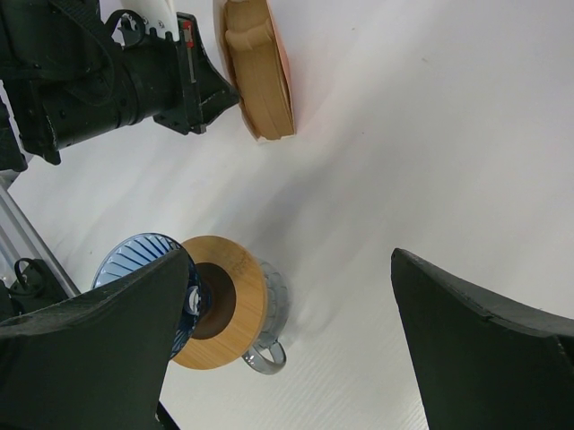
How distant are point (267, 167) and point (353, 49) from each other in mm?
189

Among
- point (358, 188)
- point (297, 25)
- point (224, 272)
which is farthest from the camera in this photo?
point (297, 25)

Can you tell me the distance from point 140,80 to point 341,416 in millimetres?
364

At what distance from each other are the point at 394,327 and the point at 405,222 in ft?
0.37

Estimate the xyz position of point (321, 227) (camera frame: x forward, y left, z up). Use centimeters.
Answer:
(41.1, -3.5, -1.2)

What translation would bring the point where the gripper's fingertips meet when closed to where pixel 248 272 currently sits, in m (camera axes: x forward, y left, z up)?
(0.165, 0.037, -0.033)

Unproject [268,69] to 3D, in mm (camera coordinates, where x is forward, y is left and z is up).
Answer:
(382, 25, 162)

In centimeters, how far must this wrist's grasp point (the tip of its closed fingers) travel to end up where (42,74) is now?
19.2

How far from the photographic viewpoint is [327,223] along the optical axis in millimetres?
410

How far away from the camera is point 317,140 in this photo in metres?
0.44

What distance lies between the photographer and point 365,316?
0.37m

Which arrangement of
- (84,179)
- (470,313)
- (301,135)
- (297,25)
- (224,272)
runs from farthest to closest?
(84,179) > (297,25) > (301,135) > (224,272) > (470,313)

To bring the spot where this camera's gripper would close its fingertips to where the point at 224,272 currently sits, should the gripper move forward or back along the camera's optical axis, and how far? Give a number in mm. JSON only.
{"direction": "forward", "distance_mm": 170}

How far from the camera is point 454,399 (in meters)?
0.09

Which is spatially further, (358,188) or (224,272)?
(358,188)

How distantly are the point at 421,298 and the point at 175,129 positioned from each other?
11.25 inches

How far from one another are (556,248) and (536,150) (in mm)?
103

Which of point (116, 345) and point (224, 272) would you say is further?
point (224, 272)

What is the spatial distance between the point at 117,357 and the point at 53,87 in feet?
0.70

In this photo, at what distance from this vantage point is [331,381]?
1.210 ft

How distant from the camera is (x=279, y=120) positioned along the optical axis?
0.42 metres

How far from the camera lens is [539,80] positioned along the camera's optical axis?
0.37 m

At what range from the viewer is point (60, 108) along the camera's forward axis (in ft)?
0.76

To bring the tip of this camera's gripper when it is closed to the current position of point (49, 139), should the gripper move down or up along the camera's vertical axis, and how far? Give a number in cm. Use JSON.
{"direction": "up", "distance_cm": 7.0}

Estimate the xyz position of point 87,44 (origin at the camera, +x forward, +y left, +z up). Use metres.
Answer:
(0.214, 0.126, 0.107)

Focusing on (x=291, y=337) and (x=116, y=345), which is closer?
(x=116, y=345)

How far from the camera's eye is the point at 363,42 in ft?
1.48
